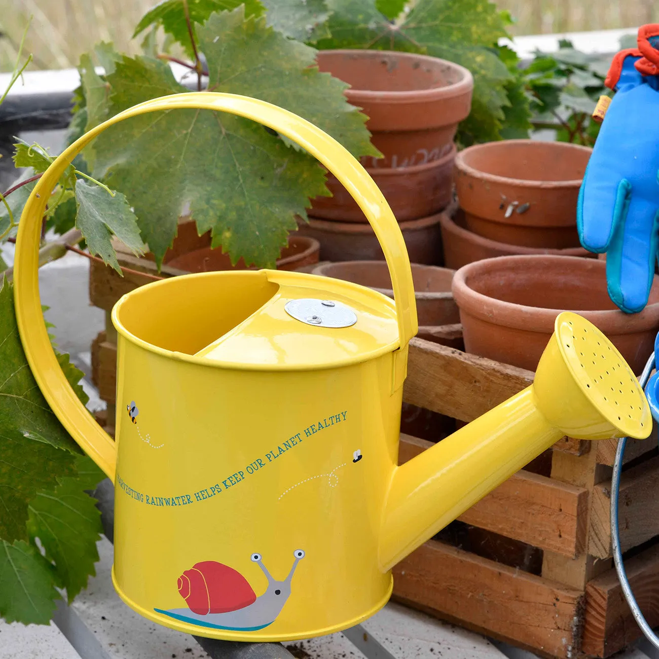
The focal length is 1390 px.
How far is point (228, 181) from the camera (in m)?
0.81
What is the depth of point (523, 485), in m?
0.76
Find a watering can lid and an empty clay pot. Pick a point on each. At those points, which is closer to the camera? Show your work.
Watering can lid: pixel (264, 323), depth ≈ 68.5 cm
Empty clay pot: pixel (404, 101), depth ≈ 89.1 cm
Compare the depths: 68.5 < 89.1
Closer to the camera: watering can lid
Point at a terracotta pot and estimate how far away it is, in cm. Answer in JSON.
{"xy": [483, 246], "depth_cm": 90.1}
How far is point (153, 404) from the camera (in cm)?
66.4
